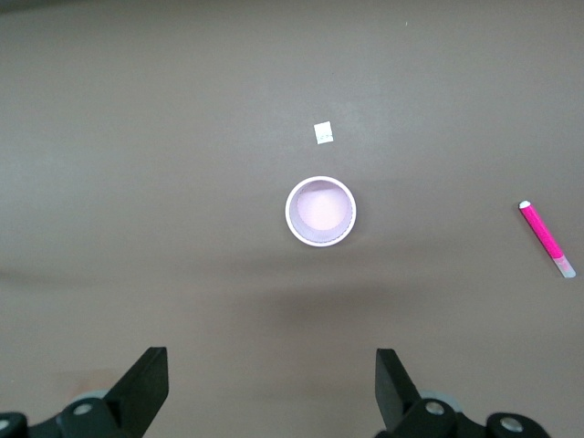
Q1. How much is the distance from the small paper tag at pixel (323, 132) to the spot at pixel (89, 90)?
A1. 37.1 centimeters

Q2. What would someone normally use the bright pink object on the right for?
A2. It looks like a marker, which is normally used for writing or drawing.

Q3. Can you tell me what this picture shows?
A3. A plain grey-brown surface holds a round pale container, a small white square and a bright pink marker, with two dark gripper fingers at the bottom edge.

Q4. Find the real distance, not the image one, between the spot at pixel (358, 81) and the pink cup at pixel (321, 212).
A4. 19.5 centimeters

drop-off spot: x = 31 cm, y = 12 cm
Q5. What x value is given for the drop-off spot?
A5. 31 cm

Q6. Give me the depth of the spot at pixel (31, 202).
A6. 58.4 centimeters

